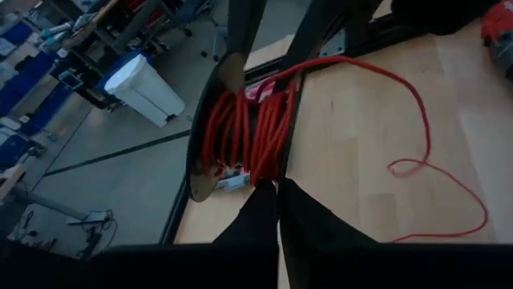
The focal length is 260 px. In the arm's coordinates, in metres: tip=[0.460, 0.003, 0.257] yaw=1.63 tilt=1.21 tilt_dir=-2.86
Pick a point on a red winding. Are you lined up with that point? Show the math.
Red winding: at (249, 132)
Where the gripper would land if it went straight down: (282, 192)
Offset right in the image: about -0.004 m
Offset up in the image: about 0.019 m
Image right, in the arm's axes = (cos(yaw), sin(yaw)) = (cos(1.63), sin(1.63)) = (-0.059, 0.998)
Image up, in the arm's axes = (-sin(yaw), cos(yaw)) = (-0.998, -0.059)
Move = offset right * image right + offset up * image up = -0.004 * (-0.059, 0.998) + 0.019 * (-0.998, -0.059) = (-0.019, -0.005) m
New position = tip + move = (0.460, 0.003) + (-0.019, -0.005) = (0.441, -0.002) m
Length of the move = sqrt((-0.019)^2 + (-0.005)^2) = 0.01965 m
Lined up (within 0.02 m)? 0.01965 < 0.02, so yes
